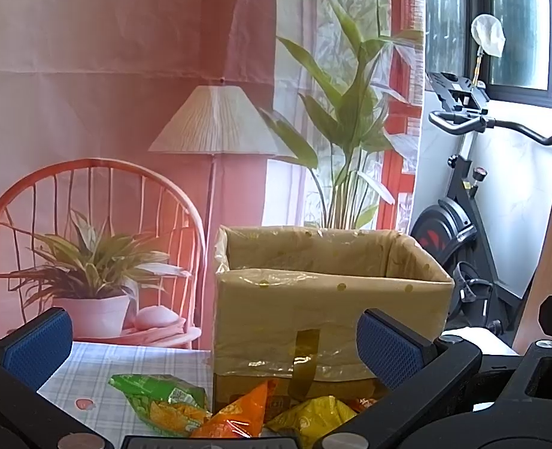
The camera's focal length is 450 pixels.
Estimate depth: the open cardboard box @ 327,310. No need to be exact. 51 cm.
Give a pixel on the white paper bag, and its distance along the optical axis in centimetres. No white paper bag in this image.
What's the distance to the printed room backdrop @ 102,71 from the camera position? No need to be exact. 63 cm.
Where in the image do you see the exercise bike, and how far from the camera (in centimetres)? 466,215, 154 cm
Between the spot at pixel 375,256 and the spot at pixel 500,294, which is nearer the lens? The spot at pixel 375,256.
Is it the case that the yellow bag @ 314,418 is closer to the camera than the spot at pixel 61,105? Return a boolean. True
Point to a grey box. Not in this picture.
